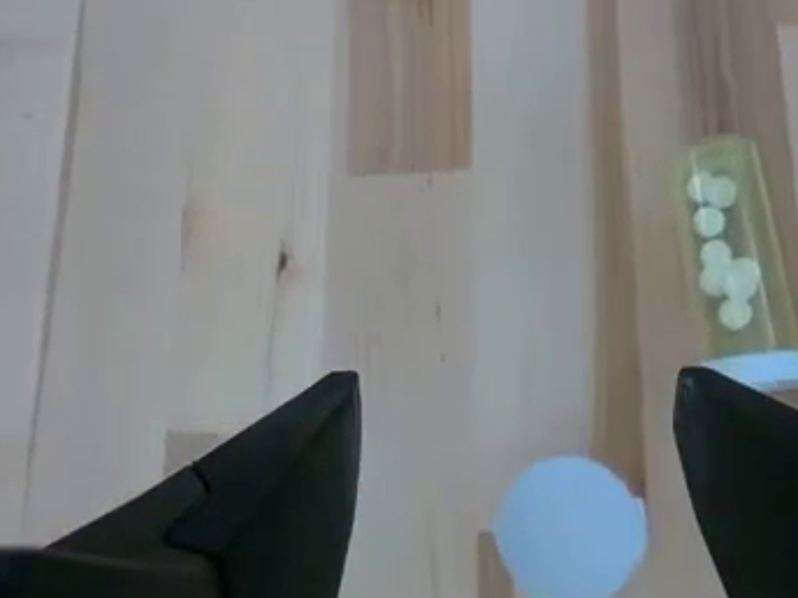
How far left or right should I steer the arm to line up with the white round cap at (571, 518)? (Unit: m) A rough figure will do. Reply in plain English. The lateral offset of the white round cap at (571, 518) from the gripper fingertips is 0.01 meters right.
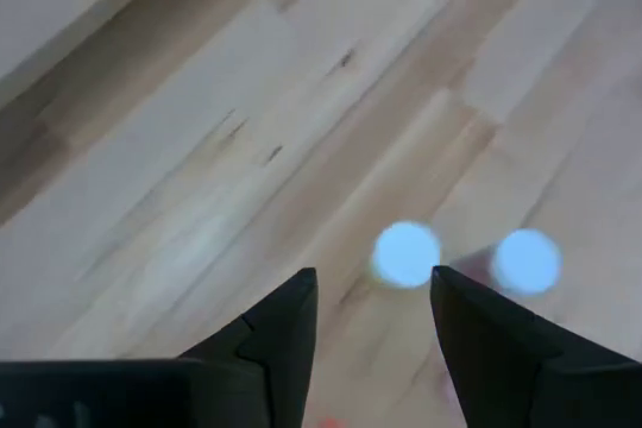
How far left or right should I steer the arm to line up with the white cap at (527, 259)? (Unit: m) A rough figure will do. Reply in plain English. The lateral offset of the white cap at (527, 259) from the gripper fingertips is 0.07 meters right.
